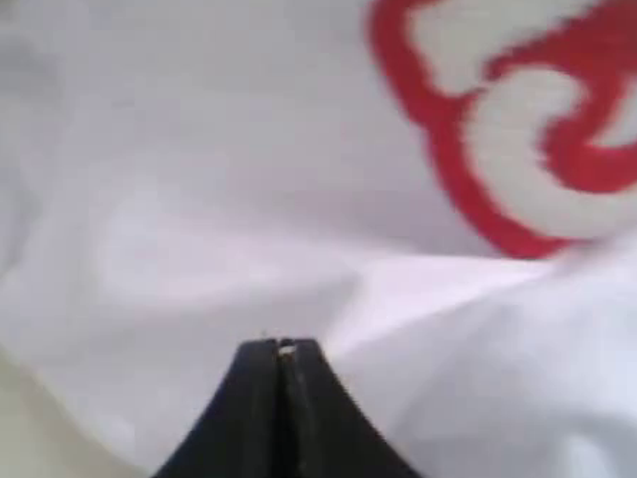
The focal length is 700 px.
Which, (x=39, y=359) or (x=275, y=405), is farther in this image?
(x=39, y=359)

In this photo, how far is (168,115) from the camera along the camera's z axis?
24.5cm

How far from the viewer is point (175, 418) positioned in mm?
239

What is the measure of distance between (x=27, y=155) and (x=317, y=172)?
114 mm

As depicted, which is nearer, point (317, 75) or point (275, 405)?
point (275, 405)

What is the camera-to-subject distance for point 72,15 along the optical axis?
0.26 meters

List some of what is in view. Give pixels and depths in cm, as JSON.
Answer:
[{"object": "letters", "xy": [530, 77], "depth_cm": 21.3}, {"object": "white cloth", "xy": [172, 179], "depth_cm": 24.4}]

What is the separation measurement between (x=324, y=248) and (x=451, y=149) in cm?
5.0

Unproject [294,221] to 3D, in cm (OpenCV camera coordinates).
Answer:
(-0.8, -0.6, 23.2)

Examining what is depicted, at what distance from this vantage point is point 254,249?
0.23 meters

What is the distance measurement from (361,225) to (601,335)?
7.5 centimetres

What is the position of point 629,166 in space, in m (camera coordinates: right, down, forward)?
(0.087, -0.021, 0.205)

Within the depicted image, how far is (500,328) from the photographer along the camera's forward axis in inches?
8.29

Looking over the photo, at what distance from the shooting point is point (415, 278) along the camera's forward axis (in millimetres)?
221

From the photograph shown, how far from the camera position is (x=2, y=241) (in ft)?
0.85

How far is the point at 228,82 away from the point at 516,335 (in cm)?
12.4

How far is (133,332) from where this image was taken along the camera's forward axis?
24.4 cm
